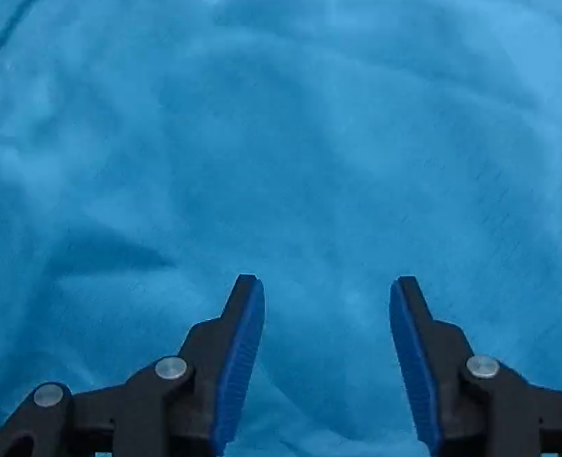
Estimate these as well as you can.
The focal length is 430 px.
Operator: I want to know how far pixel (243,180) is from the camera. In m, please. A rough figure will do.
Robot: 0.20 metres
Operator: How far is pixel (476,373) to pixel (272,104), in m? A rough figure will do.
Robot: 0.16 metres
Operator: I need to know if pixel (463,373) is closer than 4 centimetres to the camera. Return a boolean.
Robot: false
